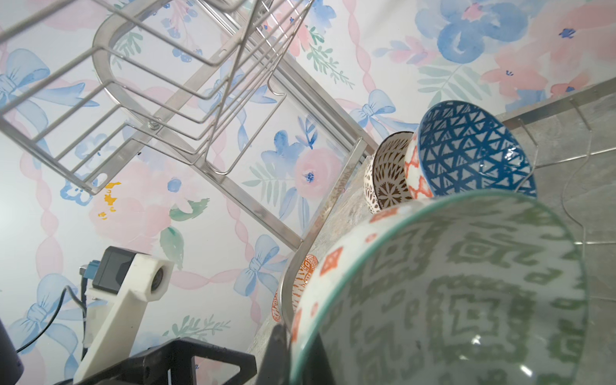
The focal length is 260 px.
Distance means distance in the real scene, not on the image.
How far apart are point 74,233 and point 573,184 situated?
73.7 centimetres

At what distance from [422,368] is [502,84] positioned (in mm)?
406

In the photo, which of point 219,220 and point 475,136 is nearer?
point 475,136

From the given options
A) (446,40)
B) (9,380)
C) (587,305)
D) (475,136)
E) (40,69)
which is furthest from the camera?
(40,69)

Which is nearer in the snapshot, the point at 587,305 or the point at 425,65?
the point at 587,305

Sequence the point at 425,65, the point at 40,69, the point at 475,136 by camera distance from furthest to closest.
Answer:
the point at 40,69 > the point at 425,65 > the point at 475,136

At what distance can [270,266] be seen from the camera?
2.094 feet

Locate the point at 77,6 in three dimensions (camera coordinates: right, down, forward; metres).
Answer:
(-0.469, -0.354, 0.500)

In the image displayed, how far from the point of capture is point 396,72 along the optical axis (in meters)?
0.479

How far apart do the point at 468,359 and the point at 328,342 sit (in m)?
0.074

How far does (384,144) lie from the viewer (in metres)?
0.275

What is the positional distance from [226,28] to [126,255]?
59.4cm

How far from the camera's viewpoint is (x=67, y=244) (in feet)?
1.545

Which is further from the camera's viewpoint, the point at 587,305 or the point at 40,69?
the point at 40,69

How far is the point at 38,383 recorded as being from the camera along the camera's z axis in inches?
17.58

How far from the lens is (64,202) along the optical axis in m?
0.471

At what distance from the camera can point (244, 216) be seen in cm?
61.6

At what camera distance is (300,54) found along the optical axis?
586mm

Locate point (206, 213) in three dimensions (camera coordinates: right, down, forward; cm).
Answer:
(-23.3, 4.6, 58.1)

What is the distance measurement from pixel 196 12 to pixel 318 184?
0.488 meters

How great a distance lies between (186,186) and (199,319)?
0.281 m

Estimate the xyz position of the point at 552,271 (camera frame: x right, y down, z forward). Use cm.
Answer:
(10.3, 3.1, 11.6)

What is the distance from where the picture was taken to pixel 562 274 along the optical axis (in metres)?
0.115
